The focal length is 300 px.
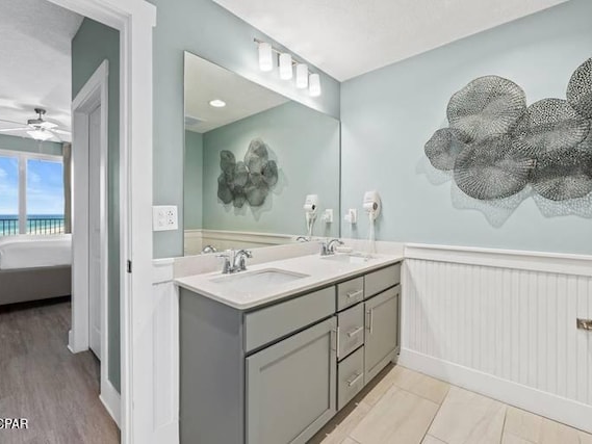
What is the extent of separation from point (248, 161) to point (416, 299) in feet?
5.25

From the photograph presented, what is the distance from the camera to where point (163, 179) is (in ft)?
4.75

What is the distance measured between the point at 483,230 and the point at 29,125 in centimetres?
553

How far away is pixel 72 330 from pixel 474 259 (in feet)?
10.4

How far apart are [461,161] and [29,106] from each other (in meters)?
4.97

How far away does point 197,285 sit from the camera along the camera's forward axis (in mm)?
1353

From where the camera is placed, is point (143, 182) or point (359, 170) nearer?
point (143, 182)

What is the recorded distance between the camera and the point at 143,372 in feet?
4.47

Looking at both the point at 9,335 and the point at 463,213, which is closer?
the point at 463,213

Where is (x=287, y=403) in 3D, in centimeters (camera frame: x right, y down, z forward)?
(-4, 80, 131)

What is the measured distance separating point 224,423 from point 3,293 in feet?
11.8

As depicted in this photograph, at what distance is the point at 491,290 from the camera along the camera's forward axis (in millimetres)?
1966

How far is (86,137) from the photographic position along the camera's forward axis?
2337mm

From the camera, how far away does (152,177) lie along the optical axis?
1.39m

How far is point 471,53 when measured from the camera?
6.66 feet

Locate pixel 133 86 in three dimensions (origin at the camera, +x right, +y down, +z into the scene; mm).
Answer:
(-736, -611, 1319)

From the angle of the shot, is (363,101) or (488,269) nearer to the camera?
(488,269)

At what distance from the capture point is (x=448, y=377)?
2111mm

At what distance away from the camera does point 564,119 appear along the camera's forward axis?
171 centimetres

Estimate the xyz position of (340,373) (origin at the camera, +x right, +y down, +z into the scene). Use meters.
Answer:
(0.24, 0.82, 1.62)

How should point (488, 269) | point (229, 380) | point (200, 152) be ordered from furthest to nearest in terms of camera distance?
point (488, 269)
point (200, 152)
point (229, 380)

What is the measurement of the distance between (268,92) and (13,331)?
130 inches

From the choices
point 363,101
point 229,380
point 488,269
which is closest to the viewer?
point 229,380
